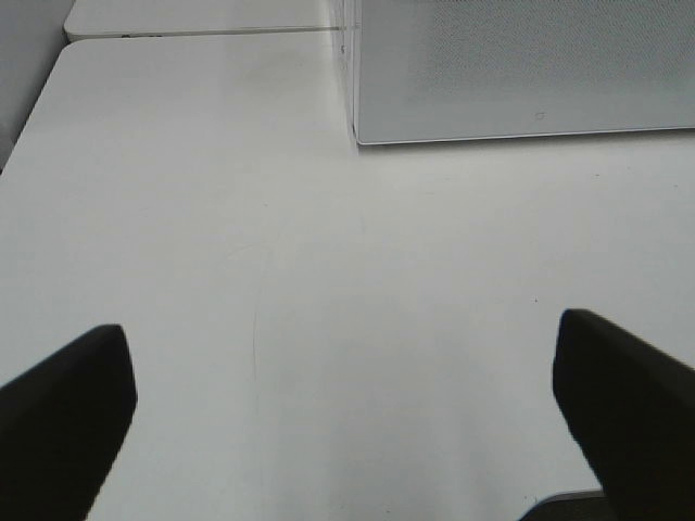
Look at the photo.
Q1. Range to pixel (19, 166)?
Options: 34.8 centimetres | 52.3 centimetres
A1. 52.3 centimetres

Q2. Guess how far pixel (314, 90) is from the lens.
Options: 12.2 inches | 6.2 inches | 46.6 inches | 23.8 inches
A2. 23.8 inches

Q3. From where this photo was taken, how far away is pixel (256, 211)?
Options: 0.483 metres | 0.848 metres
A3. 0.483 metres

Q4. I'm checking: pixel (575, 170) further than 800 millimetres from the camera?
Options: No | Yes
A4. No

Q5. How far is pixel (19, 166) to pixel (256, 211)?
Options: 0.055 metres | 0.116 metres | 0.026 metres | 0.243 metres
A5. 0.243 metres

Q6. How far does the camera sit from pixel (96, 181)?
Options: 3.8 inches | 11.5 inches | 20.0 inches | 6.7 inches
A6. 20.0 inches

